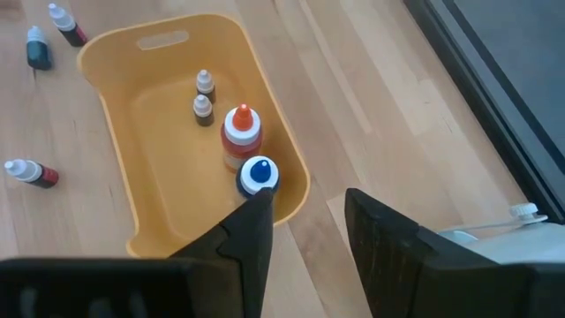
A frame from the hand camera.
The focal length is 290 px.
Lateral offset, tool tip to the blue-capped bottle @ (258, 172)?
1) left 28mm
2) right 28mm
1
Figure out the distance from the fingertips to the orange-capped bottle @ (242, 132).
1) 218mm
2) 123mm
2
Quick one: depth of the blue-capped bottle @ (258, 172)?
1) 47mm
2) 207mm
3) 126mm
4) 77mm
2
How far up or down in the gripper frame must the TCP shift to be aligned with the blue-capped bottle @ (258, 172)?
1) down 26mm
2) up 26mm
1
